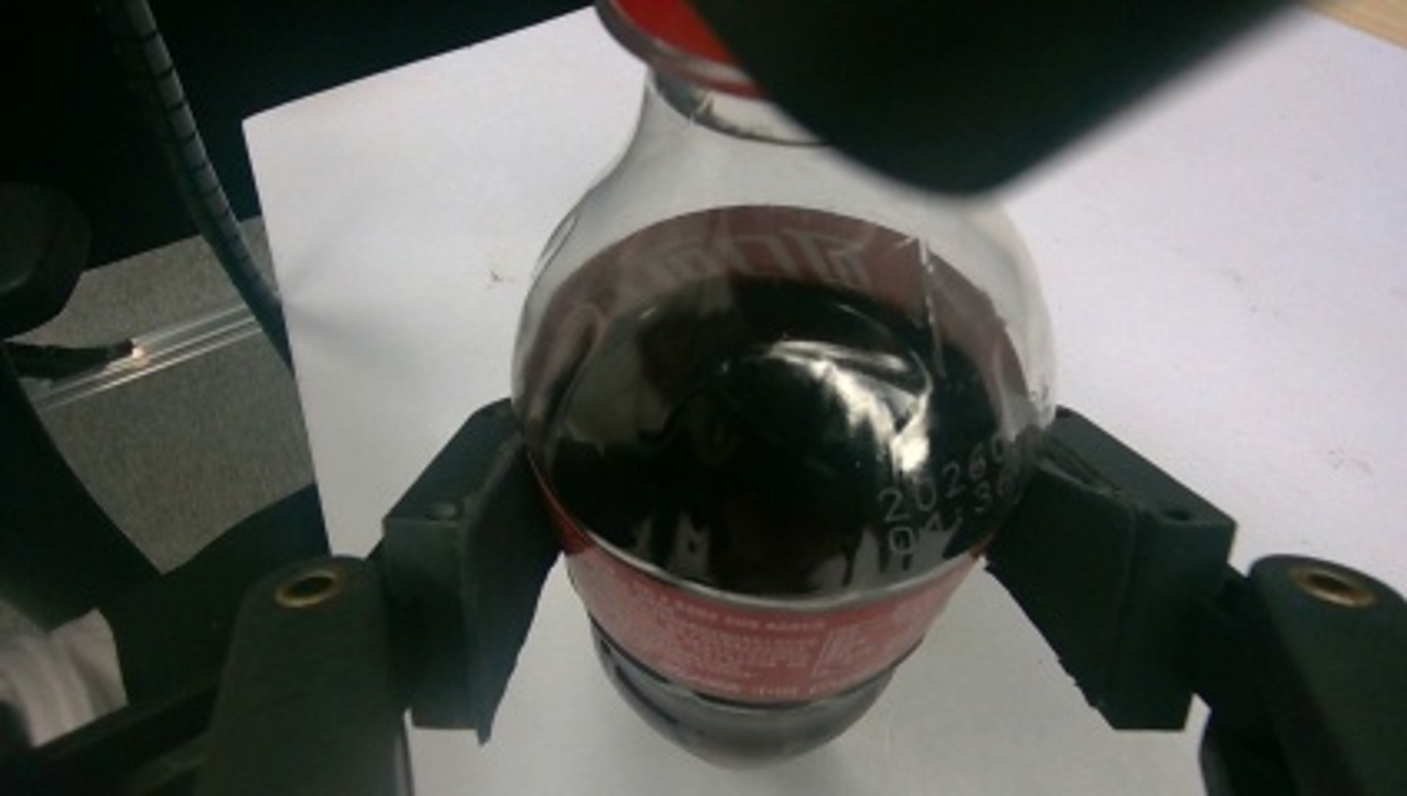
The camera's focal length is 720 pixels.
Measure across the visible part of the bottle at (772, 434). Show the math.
Actual size: about 5.7 cm
Edge pixels: (537, 277), (970, 567)
Size in the image = sqrt((970 - 537)^2 + (567 - 277)^2) = 521 px
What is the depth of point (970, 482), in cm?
7.4
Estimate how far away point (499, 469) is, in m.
0.081
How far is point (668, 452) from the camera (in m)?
0.071
